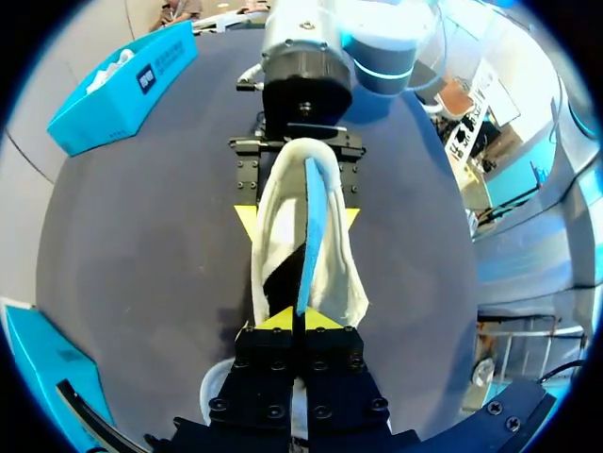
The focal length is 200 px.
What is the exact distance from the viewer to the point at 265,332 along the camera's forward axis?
85 mm

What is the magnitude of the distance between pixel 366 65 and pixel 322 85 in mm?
200

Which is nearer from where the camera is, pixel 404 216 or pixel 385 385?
pixel 385 385

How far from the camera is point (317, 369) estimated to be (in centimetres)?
6.3

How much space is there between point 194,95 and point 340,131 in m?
0.332

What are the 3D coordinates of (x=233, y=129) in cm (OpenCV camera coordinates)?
(-10.4, -15.8, 27.0)

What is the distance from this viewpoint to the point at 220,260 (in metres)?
0.211

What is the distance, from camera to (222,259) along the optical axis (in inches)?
8.36

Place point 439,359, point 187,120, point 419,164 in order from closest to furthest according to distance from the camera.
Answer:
point 439,359, point 187,120, point 419,164

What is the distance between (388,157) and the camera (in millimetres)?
291

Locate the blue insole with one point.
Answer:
(310,227)

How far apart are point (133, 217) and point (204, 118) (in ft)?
0.652

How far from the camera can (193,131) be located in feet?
0.860

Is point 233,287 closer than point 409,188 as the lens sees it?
Yes

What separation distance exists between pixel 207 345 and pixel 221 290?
0.227 ft

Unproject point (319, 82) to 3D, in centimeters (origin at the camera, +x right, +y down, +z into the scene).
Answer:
(1.3, -9.5, 10.2)

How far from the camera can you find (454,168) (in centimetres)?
135.7

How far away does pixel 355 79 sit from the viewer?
361 mm
